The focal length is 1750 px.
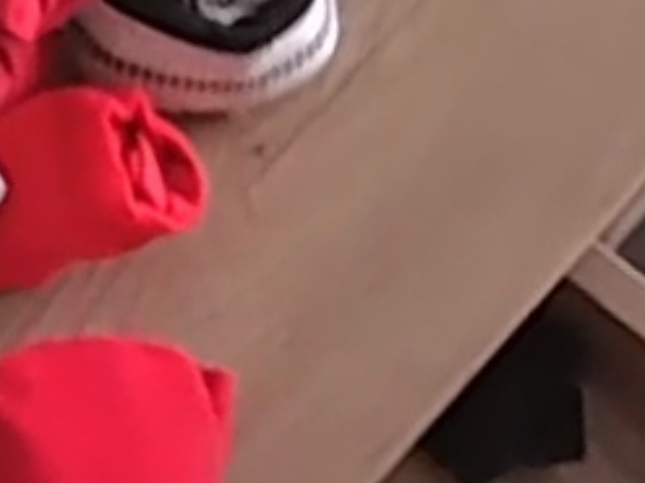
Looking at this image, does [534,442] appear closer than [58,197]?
No

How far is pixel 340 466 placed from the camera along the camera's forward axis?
0.55 m

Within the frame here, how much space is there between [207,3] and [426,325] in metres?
0.12

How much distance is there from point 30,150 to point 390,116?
12.5 centimetres

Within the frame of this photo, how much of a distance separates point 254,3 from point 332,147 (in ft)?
0.20

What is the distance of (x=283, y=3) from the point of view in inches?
21.23

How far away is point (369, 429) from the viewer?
558 mm

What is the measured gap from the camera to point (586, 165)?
57.7 centimetres

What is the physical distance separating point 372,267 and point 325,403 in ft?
0.15

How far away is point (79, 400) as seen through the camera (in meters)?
0.50

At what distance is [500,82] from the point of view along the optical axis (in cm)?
58.1

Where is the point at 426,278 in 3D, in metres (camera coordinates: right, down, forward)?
(0.033, 0.012, 0.572)

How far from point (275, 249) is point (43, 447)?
11.3 centimetres

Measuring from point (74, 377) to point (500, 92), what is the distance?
0.17m

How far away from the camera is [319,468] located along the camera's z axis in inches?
21.76

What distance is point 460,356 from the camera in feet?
1.86

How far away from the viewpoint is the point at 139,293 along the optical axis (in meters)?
0.56

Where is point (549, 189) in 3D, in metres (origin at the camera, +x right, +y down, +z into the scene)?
(0.073, -0.017, 0.577)

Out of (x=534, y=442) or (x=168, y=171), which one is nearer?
(x=168, y=171)

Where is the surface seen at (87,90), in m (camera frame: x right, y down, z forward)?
(-0.072, -0.046, 0.530)

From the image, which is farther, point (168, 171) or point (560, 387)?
point (560, 387)
